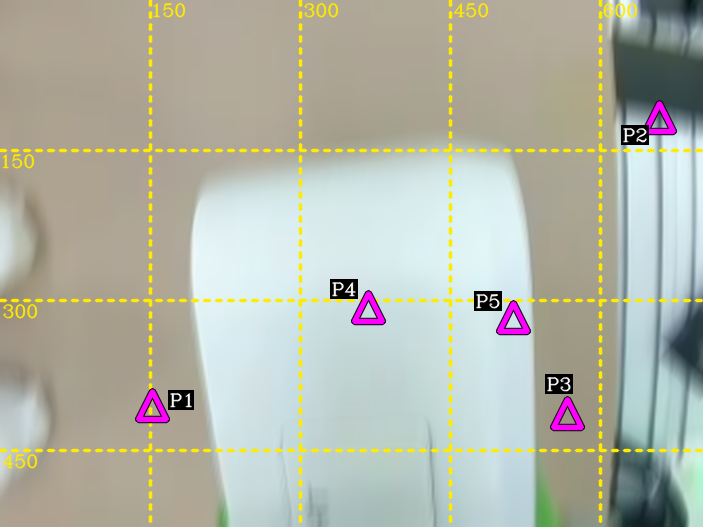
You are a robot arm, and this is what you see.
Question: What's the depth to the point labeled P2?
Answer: 52 centimetres

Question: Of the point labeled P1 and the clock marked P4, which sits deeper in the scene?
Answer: the point labeled P1

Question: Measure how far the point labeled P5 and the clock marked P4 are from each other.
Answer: 2 centimetres

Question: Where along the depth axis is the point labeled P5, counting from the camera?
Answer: 10 centimetres

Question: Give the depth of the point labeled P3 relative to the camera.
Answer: 41 centimetres

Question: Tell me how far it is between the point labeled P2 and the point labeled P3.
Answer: 25 centimetres

